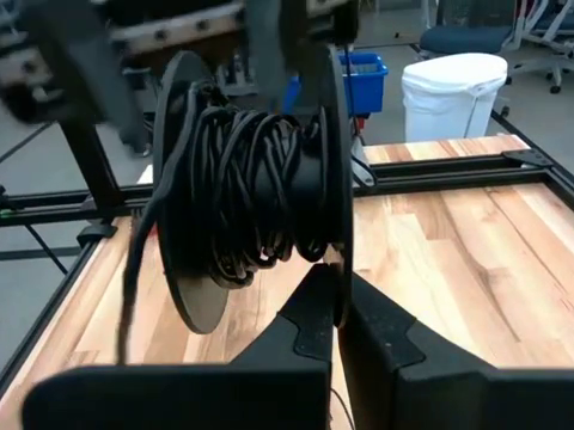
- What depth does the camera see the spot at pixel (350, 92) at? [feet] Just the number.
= 6
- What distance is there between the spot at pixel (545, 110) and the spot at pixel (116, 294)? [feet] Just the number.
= 10
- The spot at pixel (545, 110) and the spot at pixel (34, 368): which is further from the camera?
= spot at pixel (545, 110)
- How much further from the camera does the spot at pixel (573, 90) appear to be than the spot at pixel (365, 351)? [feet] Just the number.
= 9
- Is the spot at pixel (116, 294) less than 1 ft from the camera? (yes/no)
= no
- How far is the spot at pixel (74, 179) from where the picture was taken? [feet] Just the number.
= 8
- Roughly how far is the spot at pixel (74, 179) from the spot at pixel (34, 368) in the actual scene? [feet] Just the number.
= 7
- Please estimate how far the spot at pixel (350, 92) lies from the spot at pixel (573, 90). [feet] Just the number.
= 7
